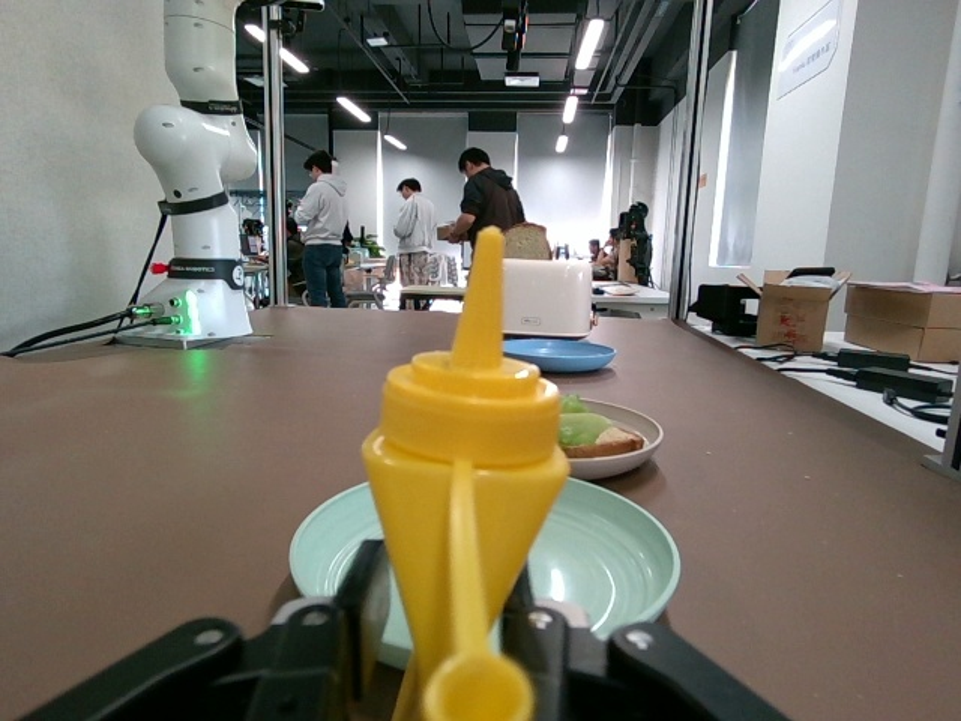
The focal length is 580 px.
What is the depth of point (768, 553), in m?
0.348
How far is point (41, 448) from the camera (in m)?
0.487
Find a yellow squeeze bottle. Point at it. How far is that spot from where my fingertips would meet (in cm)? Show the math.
Where the fingertips would meet: at (446, 574), depth: about 16.4 cm
Yellow squeeze bottle: at (464, 452), depth: about 10.8 cm
Forward = object depth - fingertip depth = 10.8 - 16.4 = -5.6 cm
Right of the fingertips: about 0.7 cm
Down from the fingertips: about -4.3 cm
Total distance = sqrt(forward^2 + right^2 + down^2) = sqrt((-5.6)^2 + 0.7^2 + (-4.3)^2) = 7.1 cm
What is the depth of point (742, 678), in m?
0.242
